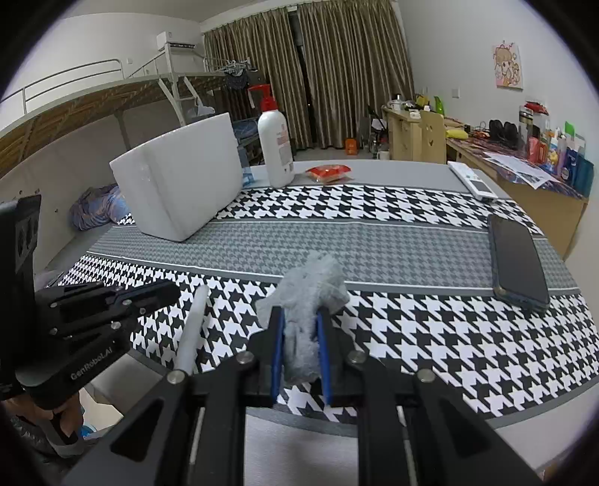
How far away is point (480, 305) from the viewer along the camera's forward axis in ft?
0.515

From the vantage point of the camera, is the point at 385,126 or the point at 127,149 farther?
the point at 385,126

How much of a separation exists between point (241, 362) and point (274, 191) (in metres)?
0.373

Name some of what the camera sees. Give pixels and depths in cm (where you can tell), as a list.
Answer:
- white remote [473,183]: 31.2 cm
- dark phone [518,257]
- white tube [192,325]: 17.9 cm
- grey cloth [310,276]: 13.5 cm

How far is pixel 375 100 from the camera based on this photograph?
2.841 meters

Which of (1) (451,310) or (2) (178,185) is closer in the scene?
(1) (451,310)

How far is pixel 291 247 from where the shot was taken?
265mm

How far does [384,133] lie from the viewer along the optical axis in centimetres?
258.0

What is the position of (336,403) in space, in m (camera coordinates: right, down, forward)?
(0.012, 0.048, 0.062)

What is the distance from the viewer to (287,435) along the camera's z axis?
11.1 centimetres

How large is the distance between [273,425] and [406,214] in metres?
0.287

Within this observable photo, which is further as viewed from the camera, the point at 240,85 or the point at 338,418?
the point at 240,85

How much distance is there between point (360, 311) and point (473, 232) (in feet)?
0.657

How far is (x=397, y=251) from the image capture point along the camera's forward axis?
232mm

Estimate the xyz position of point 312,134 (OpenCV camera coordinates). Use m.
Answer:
(0.220, -2.111, 3.616)

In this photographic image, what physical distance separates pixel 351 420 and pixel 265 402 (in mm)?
89

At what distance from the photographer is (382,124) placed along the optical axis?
2548 mm

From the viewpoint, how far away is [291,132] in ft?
11.494
